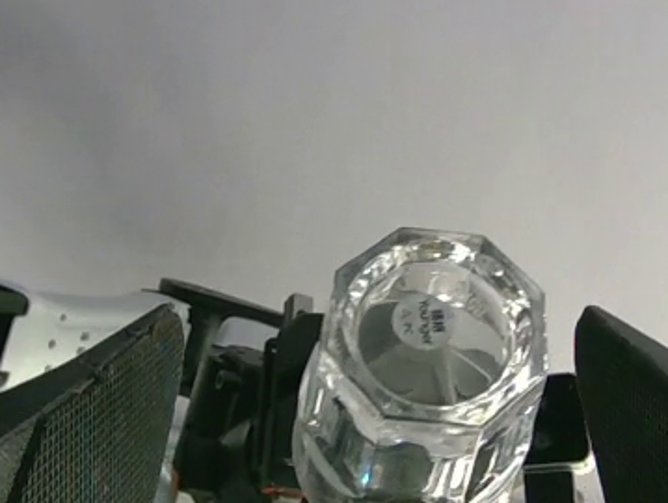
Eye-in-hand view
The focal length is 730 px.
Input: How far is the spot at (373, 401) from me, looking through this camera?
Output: The z-distance from the camera to the spot at (373, 401) is 13.9 centimeters.
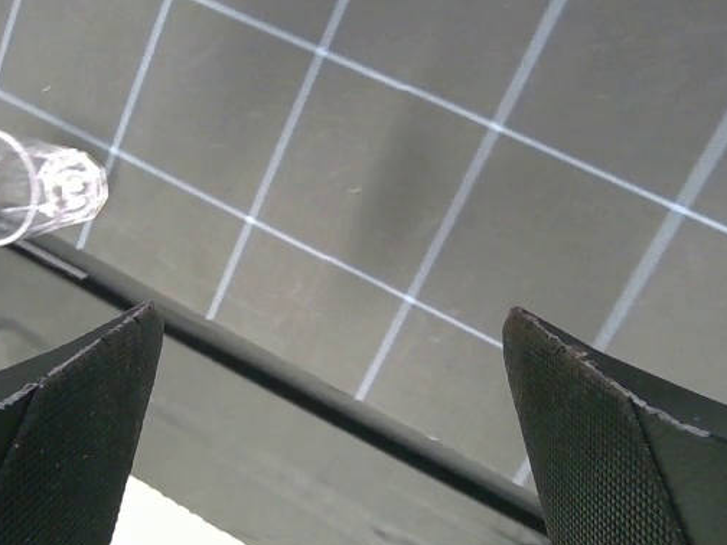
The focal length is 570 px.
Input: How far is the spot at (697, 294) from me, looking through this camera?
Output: The z-distance from the camera to the spot at (697, 294) is 30.1 centimeters.
